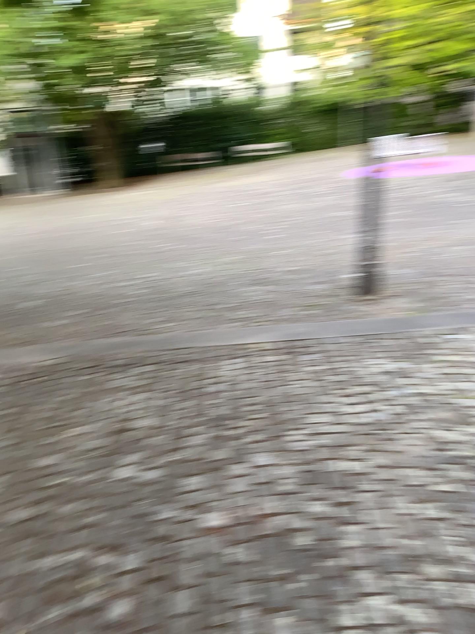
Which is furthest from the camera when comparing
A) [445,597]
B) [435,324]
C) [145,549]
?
[435,324]

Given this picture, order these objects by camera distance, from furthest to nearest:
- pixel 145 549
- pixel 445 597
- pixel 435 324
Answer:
pixel 435 324 → pixel 145 549 → pixel 445 597

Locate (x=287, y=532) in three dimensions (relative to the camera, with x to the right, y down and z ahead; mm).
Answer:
(187, 836, 2029)

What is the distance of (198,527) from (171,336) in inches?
91.2

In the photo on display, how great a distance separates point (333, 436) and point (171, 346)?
1745mm

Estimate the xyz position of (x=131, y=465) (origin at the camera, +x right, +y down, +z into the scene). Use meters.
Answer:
(-0.52, 0.72, 2.54)

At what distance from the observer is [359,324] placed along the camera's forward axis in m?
4.19

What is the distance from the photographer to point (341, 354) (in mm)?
3633

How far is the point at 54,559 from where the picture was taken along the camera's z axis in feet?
6.49

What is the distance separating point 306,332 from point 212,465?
186 centimetres

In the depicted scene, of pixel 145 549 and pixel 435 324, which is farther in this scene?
pixel 435 324

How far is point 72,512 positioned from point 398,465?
144 centimetres

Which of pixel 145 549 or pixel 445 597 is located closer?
pixel 445 597

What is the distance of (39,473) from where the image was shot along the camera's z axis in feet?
8.28

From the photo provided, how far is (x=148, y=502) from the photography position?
7.41 feet

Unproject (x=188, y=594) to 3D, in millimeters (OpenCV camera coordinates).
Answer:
(-170, 939, 1773)

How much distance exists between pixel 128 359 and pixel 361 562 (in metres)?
2.40

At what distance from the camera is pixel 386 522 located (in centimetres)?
204

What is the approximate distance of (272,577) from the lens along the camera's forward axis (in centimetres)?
182

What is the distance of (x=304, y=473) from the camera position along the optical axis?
2387 millimetres

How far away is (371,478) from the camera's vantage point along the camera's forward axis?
2.30 metres

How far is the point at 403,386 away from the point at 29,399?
7.49ft
